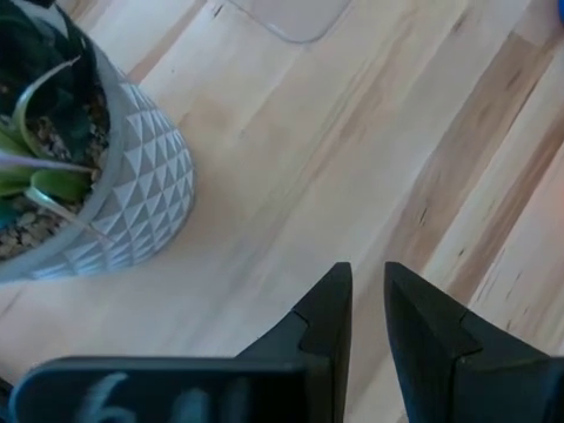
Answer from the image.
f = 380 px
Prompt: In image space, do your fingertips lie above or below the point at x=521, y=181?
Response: below

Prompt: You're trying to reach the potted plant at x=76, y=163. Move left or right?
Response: left

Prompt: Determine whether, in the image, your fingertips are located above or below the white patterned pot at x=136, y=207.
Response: below

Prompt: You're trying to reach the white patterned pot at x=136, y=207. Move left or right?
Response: left

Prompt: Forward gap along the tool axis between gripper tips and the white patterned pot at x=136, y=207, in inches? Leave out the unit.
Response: 3

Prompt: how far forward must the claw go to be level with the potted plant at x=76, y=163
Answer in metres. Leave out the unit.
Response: 0.06

